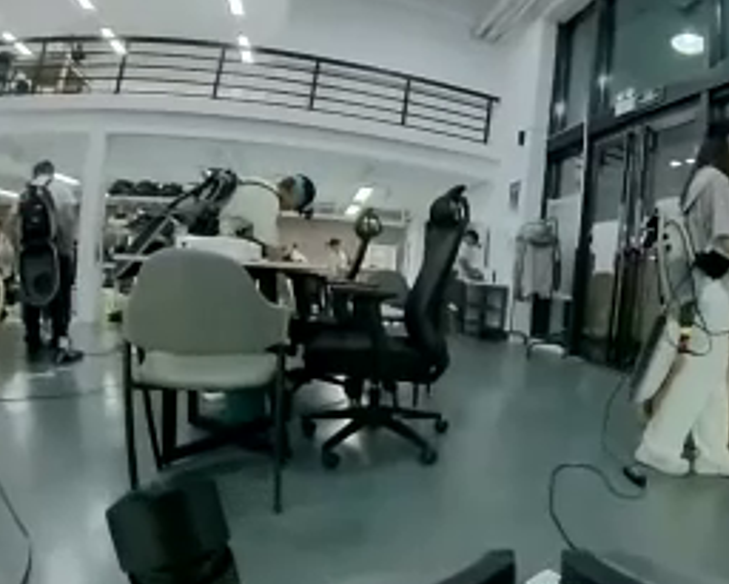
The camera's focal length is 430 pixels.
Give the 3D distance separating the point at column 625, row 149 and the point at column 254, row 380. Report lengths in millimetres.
roughly 4100 millimetres
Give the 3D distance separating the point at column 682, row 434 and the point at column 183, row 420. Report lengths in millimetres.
roughly 2251 millimetres
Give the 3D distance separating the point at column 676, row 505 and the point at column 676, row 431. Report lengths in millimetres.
roughly 367 millimetres
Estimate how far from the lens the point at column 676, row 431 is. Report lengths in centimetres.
136.6 centimetres from the camera.
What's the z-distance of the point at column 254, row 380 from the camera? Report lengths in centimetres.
Maybe 132.4 centimetres.
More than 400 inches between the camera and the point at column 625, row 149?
no
